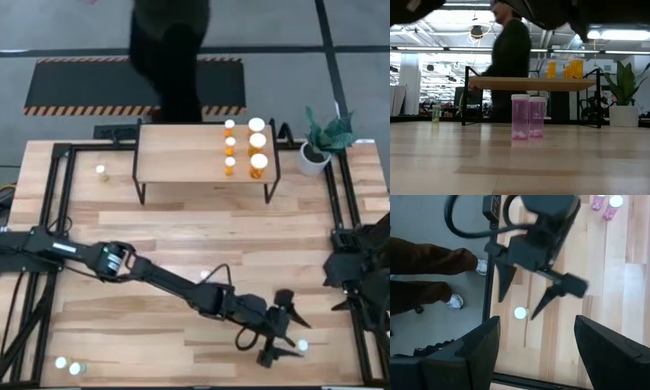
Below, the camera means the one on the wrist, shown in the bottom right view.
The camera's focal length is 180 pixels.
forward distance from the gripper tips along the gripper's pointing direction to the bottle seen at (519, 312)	25.0 cm
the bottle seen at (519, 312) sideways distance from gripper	1.5 cm left
